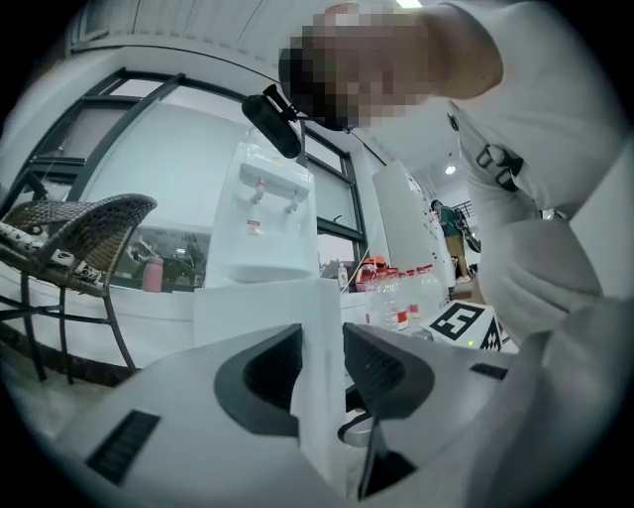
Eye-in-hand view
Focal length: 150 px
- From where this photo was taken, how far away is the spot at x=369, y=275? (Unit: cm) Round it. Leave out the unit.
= 133
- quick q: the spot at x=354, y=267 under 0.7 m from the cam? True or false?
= False
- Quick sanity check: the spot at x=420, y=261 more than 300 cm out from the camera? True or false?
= False
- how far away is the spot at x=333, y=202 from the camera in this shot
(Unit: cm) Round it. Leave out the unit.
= 168
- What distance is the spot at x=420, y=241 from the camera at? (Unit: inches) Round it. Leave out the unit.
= 51
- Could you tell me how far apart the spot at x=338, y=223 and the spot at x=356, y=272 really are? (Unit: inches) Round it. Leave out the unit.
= 23
